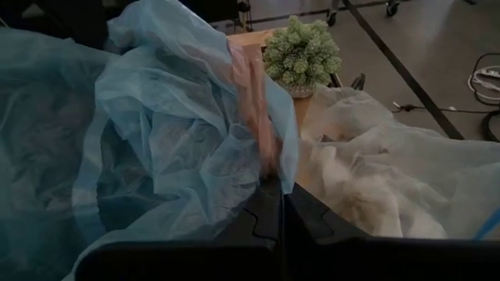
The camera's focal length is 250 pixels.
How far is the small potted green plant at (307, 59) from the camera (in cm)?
45.2
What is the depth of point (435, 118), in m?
1.56
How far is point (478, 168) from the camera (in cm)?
30.1
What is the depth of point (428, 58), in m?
1.94
